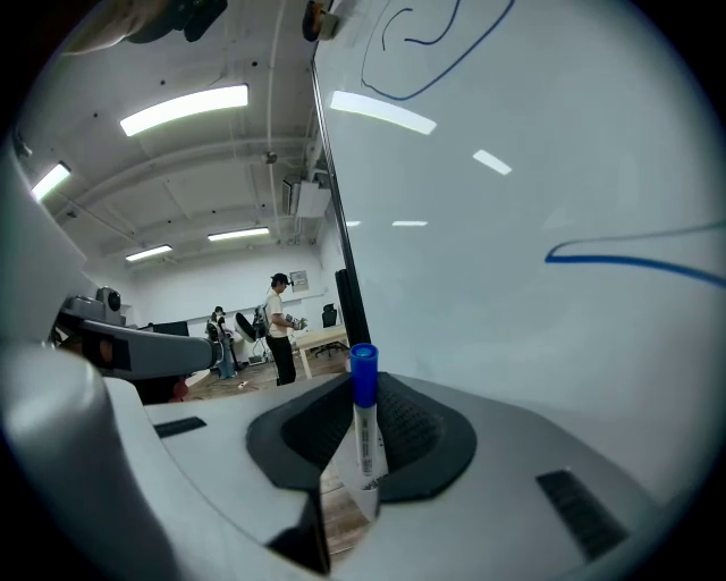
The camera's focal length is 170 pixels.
shallower of the blue-capped marker @ (365, 437) and the spot at pixel (298, 247) ... blue-capped marker @ (365, 437)
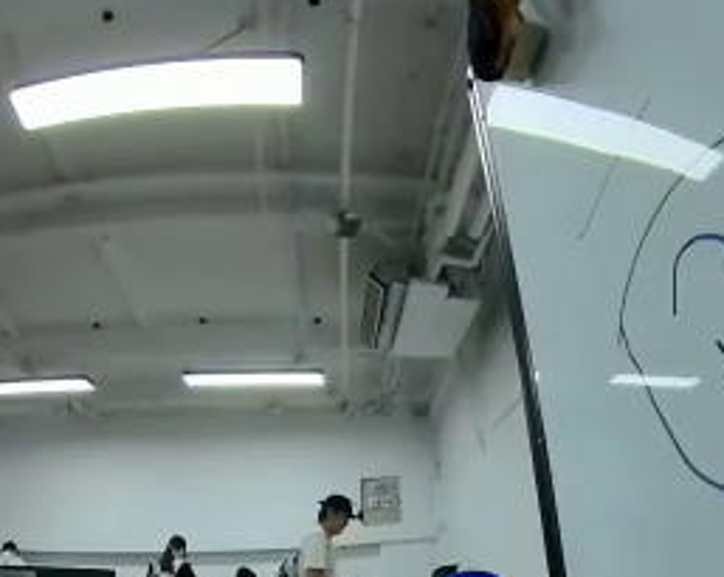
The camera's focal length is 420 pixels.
shallower of the spot at pixel (325, 288) and the spot at pixel (362, 412) ... spot at pixel (325, 288)
